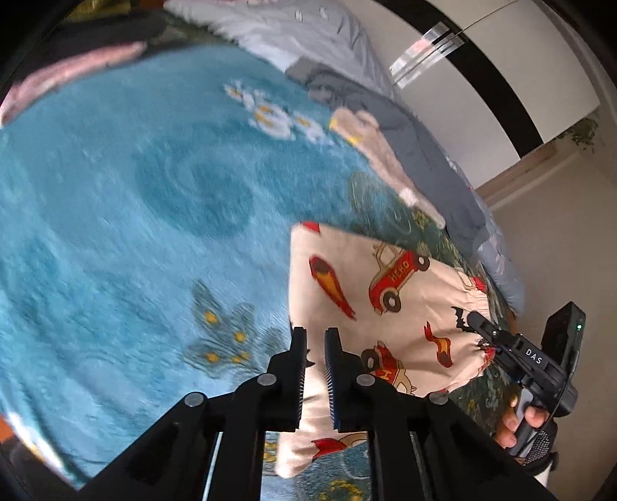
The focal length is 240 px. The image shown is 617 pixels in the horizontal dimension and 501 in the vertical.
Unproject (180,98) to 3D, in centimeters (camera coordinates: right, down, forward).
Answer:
(-18.1, -23.6, 22.6)

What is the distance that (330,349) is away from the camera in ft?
0.332

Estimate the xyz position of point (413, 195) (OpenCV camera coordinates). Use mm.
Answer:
(202, -147, 426)

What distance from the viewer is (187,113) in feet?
0.733

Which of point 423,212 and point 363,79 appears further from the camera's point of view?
point 363,79

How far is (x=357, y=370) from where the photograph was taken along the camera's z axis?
0.087m

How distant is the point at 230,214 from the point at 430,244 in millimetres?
379

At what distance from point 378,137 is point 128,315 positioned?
530mm

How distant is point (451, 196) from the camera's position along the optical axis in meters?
0.512

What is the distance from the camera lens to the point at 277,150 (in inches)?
11.16

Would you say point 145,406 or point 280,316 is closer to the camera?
point 145,406

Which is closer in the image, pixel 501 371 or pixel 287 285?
pixel 287 285

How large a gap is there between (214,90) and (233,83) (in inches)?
2.45

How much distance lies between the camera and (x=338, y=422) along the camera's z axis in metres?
0.065

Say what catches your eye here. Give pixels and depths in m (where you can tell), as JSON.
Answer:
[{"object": "cream car-print garment", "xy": [386, 293]}, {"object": "bed", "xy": [116, 231], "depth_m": 0.136}]

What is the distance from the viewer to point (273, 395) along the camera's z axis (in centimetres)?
7.3

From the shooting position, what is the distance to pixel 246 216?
0.218m

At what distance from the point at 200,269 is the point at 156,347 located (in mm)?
70
